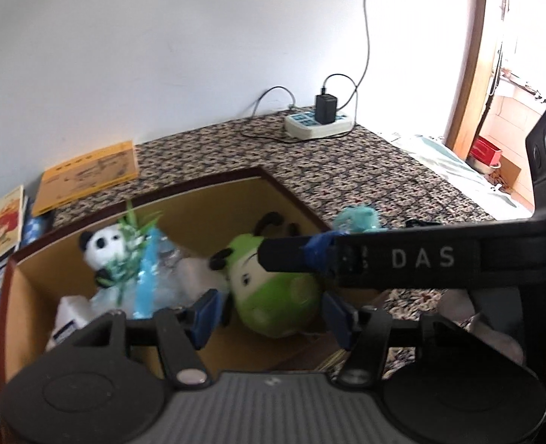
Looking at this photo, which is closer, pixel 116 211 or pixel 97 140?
pixel 116 211

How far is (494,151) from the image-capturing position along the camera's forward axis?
1.440 meters

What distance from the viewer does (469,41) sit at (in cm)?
94.6

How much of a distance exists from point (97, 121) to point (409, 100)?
1.134m

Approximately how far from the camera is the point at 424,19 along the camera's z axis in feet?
2.511

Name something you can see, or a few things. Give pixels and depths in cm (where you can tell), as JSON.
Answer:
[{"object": "green plush", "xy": [266, 293], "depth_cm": 23.9}, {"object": "blue-wrapped bouquet", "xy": [148, 274], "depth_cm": 24.7}, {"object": "yellow booklet", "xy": [86, 175], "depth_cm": 50.1}, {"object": "power strip", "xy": [319, 126], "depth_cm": 61.6}, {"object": "picture book", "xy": [0, 237]}, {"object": "patterned cloth", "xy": [341, 165], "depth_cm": 54.5}]

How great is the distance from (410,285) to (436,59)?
1.320 metres

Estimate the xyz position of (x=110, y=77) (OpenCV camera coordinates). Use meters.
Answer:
(-0.370, -0.330, 0.497)

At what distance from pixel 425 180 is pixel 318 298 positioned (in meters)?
0.416

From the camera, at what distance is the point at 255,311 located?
0.782 feet

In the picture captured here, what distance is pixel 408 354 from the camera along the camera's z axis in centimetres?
25.2

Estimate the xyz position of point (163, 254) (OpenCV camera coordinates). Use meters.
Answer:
(-0.114, 0.034, 0.274)

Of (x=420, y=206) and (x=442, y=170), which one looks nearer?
(x=420, y=206)

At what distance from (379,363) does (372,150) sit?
0.609 meters

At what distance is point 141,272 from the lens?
24.3 cm

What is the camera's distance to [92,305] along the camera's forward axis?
0.218 meters

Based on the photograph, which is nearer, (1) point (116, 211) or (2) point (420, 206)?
(1) point (116, 211)

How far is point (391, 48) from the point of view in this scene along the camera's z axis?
0.805m
